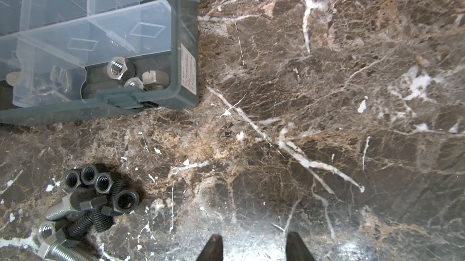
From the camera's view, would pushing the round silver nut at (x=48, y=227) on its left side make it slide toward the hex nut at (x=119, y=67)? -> Yes
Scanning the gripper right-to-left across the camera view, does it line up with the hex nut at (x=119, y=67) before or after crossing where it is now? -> After
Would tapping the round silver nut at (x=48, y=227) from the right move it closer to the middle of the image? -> No
